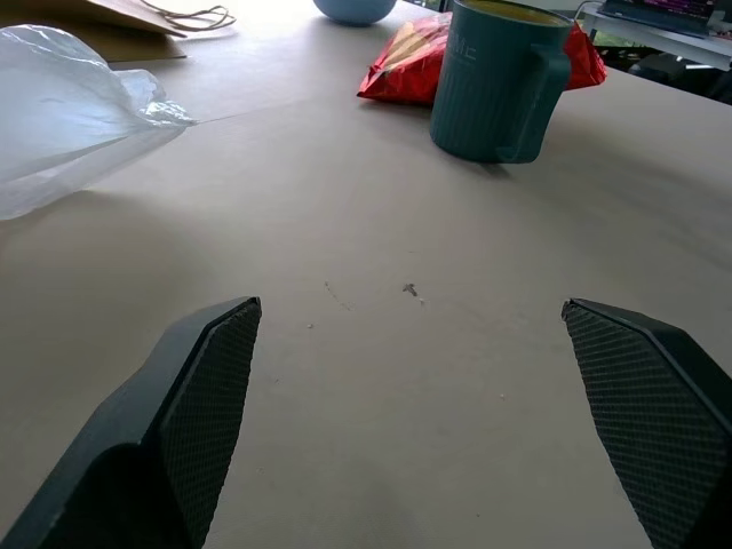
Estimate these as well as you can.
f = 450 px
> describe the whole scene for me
Two black textured gripper fingers reach in over a pale table that's mostly bare in the middle, apart from a few crumbs and specks. Toward the back there's a dark green mug in front of a shiny red package, part of a rounded blue object, and on the left a clear plastic bag and a brown paper item with a cord. Another table with what looks like a laptop is partly visible at the top right.
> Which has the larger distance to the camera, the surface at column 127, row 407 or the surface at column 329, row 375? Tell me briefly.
The surface at column 329, row 375.
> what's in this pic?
A wrist-camera view of a light tabletop between two black gripper fingers, with a mug, a shiny red package and a clear plastic bag further back.
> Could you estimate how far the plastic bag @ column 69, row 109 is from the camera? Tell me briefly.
I'd say 7.5 in.
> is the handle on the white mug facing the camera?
The mug is dark green, not white, and its handle is turned roughly toward the camera, to the right.
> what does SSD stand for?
Solid-state drive
